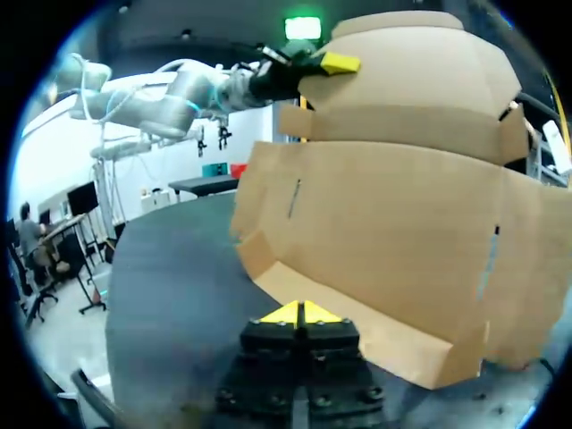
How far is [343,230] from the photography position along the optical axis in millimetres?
148

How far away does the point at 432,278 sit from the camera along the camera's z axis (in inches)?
3.86

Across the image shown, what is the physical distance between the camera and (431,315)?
95mm

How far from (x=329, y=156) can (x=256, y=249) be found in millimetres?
120

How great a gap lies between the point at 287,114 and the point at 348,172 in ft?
0.329

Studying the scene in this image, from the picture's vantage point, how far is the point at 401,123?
121 mm

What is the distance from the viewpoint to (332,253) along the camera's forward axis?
156 mm

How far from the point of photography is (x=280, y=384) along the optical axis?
0.047 m

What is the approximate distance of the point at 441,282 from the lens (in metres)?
0.093

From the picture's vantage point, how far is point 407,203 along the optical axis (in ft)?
0.368

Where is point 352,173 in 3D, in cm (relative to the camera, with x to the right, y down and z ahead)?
(4.4, -4.5, 14.5)

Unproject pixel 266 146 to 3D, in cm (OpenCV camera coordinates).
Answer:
(-4.2, -11.0, 22.8)

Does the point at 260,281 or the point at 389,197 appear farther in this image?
the point at 260,281

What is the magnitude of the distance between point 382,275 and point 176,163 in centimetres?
304.8

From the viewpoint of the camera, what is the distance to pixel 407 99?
111 millimetres

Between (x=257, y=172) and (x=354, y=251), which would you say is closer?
(x=354, y=251)

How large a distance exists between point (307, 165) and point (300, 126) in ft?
0.173

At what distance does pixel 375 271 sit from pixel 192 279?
0.191 m

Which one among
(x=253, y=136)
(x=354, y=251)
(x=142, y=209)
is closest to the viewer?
(x=354, y=251)

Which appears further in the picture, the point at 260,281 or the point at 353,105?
the point at 260,281

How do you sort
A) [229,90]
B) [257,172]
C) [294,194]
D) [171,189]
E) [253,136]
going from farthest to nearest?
[253,136]
[171,189]
[229,90]
[257,172]
[294,194]

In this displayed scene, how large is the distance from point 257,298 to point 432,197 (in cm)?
16.8

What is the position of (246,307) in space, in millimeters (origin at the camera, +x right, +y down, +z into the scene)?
(-47, 70, 154)
